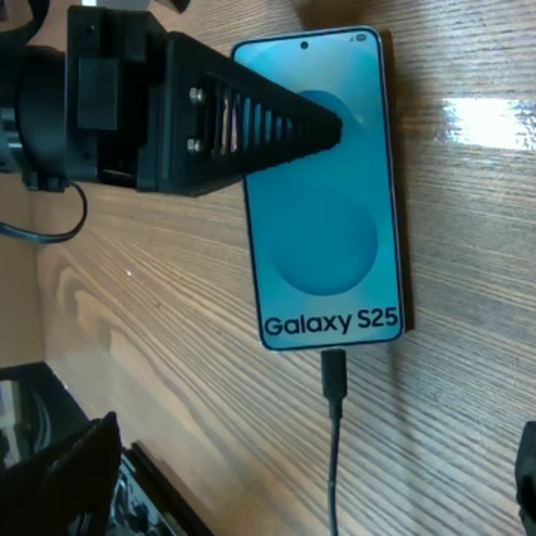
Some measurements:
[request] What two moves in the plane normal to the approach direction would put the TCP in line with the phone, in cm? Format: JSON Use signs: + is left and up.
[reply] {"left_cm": 0.0, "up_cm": 0.5}
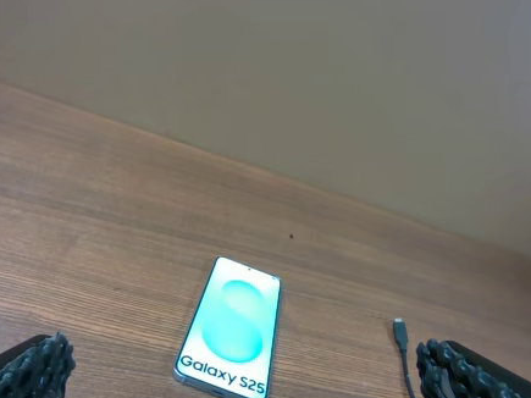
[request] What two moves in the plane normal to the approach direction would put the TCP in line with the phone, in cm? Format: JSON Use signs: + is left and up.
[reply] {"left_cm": 2.0, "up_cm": -15.0}
